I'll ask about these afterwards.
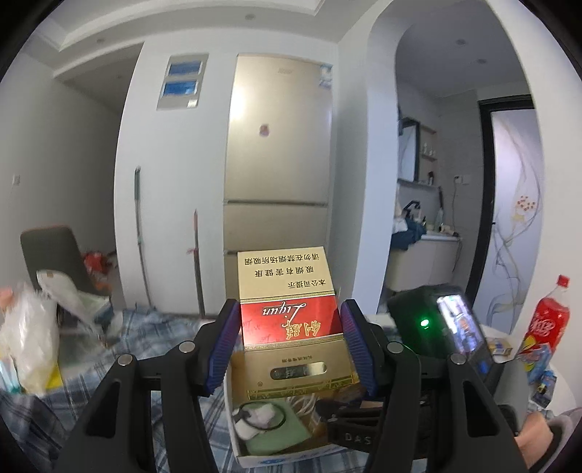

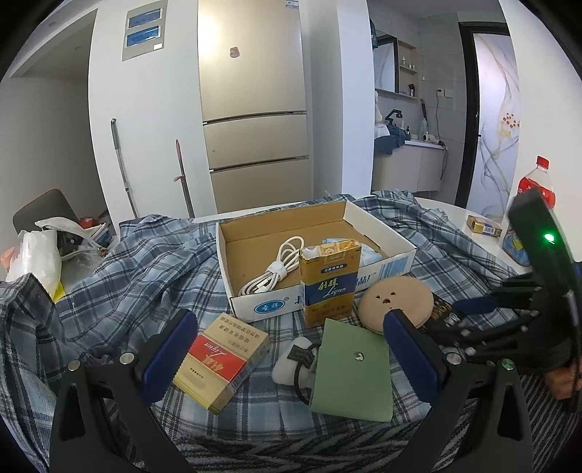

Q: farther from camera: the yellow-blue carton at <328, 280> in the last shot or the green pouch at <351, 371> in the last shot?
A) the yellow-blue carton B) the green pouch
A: A) the yellow-blue carton
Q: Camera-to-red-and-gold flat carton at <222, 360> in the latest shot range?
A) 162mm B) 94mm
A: A) 162mm
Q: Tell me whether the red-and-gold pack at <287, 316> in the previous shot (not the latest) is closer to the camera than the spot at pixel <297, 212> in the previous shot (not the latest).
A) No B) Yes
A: B) Yes
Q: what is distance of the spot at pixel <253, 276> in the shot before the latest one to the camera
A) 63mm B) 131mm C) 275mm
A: B) 131mm
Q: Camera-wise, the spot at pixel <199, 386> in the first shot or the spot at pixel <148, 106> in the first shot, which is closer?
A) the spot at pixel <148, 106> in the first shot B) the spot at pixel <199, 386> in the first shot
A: B) the spot at pixel <199, 386> in the first shot
